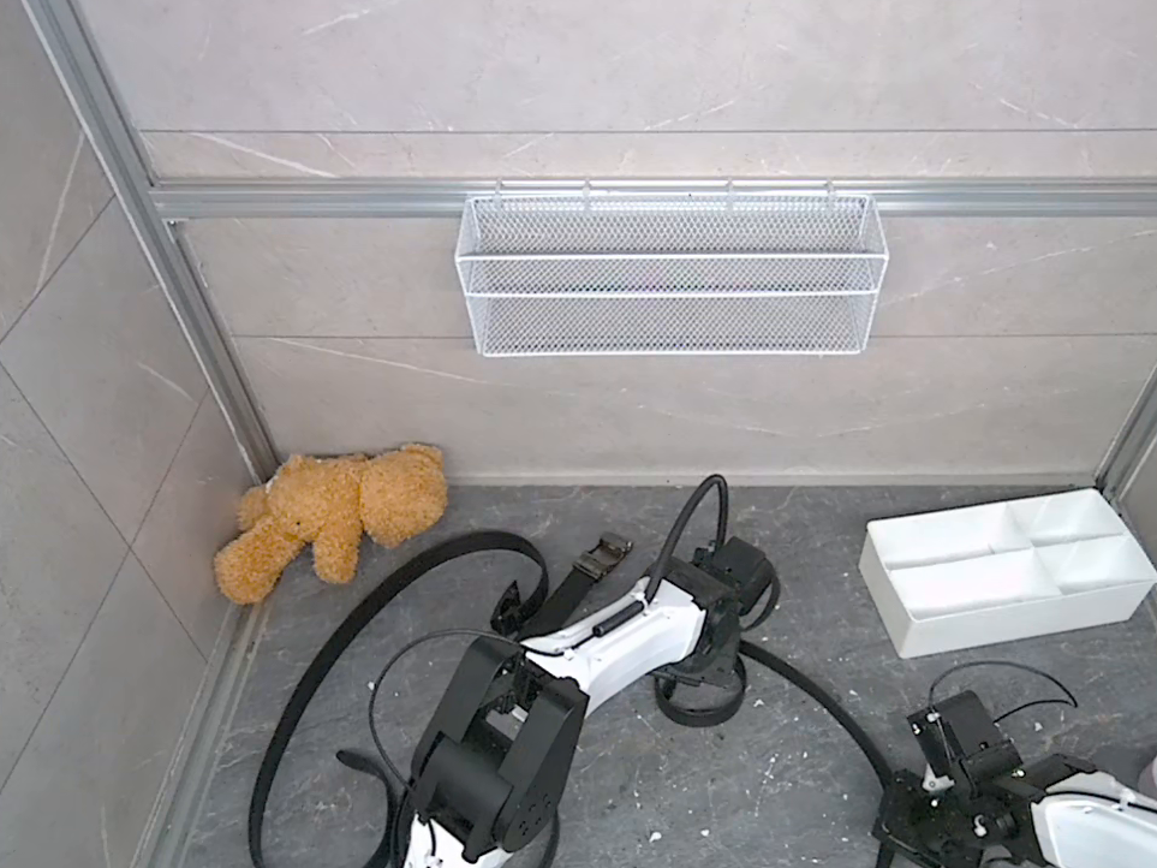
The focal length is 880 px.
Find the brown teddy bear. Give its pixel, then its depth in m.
(388, 497), 1.081 m
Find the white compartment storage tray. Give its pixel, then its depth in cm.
(954, 578), 108.0 cm
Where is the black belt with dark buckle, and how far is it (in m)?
(531, 612), 1.073 m
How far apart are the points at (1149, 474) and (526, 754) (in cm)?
104.2
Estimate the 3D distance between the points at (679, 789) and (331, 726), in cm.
40.2
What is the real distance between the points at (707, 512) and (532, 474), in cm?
26.3
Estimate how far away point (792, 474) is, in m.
1.271
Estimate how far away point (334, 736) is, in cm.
99.0
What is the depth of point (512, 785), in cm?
58.1
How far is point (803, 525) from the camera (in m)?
1.190
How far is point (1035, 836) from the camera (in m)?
0.638
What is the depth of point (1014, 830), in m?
0.657
